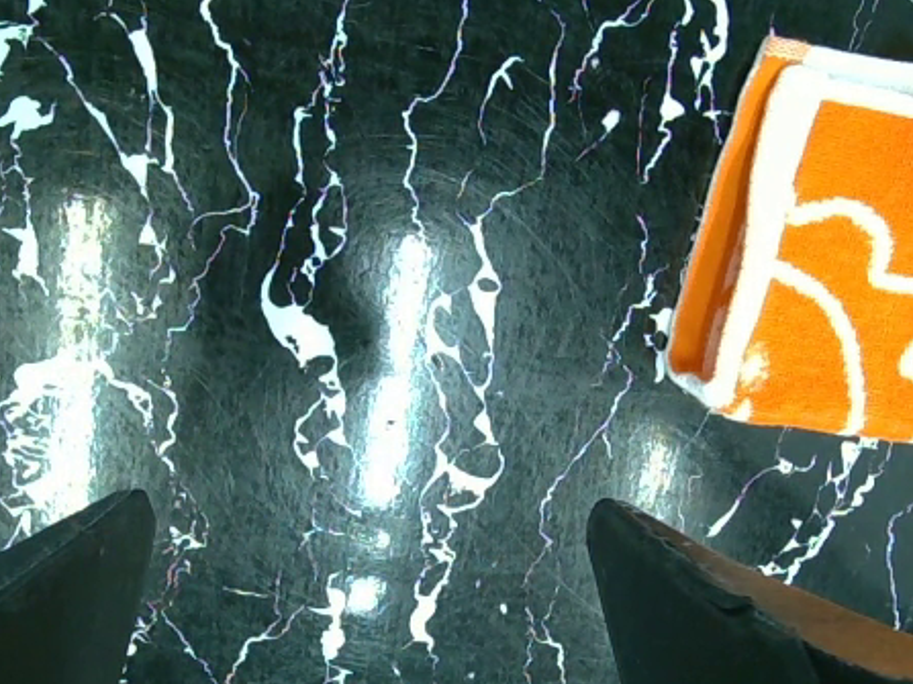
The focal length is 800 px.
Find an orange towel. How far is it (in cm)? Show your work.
Location: (856, 301)
Edges: (845, 432), (892, 62)
Apparent span = √((892 − 845)² + (432 − 62)²) = 373 px
True span ≈ 12.6 cm
Distance from the camera = focal length × true span ÷ apparent span = 800 × 12.6 ÷ 373 = 27.0 cm
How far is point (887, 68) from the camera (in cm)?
26.2
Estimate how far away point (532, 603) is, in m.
0.301
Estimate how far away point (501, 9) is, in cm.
24.3
